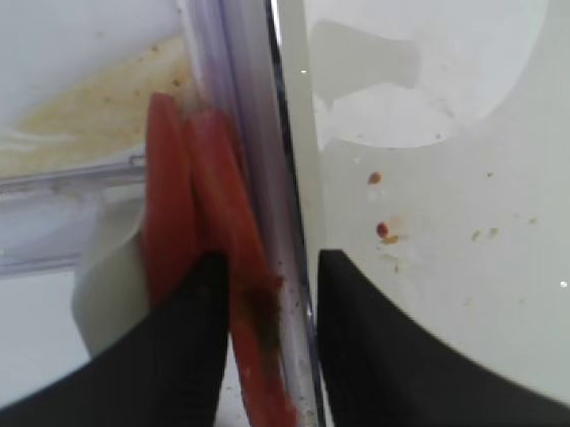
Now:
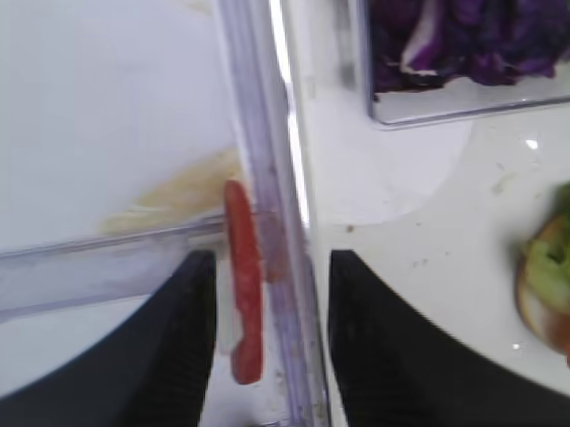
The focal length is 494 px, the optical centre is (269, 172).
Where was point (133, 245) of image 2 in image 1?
[25, 195]
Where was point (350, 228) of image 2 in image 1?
[374, 178]
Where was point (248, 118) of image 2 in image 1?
out of view
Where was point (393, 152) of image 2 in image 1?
[459, 49]
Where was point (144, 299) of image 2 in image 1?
[53, 274]
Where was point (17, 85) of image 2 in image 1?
out of view
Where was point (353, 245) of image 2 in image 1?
[378, 204]
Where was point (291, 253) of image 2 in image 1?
[278, 214]
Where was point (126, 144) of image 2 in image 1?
out of view
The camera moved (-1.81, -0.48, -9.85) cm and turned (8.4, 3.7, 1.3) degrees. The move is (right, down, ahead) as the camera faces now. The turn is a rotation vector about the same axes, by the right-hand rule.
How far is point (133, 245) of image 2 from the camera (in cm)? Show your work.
In image 1: (25, 195)
Lens distortion: small
Without the rotation = (25, 195) rotated by (-8.4, -3.7, -1.3) degrees = (-20, 277)
Parallax in x = -20 − 133 = -153 px
Pixels from centre = -20 − 269 = -289 px
Depth = (focal length × move right − pixels from centre × move ahead) ÷ parallax = (494 × (-1.81) − (-289) × (-9.85)) ÷ (-153) = (-894.14 − 2846.65) ÷ (-153) = -3740.79 ÷ (-153) = 24.4 cm
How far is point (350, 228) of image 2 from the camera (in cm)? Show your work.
In image 1: (374, 178)
Lens distortion: small
Without the rotation = (374, 178) rotated by (-8.4, -3.7, -1.3) degrees = (343, 249)
Parallax in y = 249 − 228 = 21 px
Pixels from centre = 249 − 172 = 77 px
Depth = (focal length × move down − pixels from centre × move ahead) ÷ parallax = (494 × (-0.48) − 77 × (-9.85)) ÷ 21 = (-237.12 − (-758.45)) ÷ 21 = 521.33 ÷ 21 = 24.8 cm
